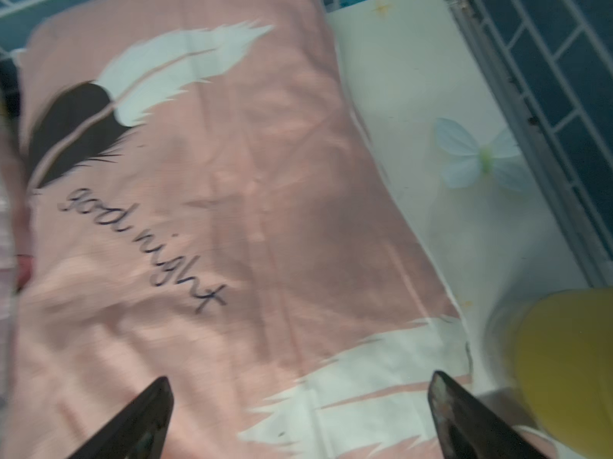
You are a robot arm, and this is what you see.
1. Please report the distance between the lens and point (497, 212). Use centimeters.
29.0 cm
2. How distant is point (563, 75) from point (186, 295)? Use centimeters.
45.1 cm
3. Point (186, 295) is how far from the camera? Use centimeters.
18.1 cm
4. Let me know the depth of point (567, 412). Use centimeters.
17.9 cm
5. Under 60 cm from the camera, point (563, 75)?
yes
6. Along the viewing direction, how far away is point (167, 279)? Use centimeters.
18.5 cm
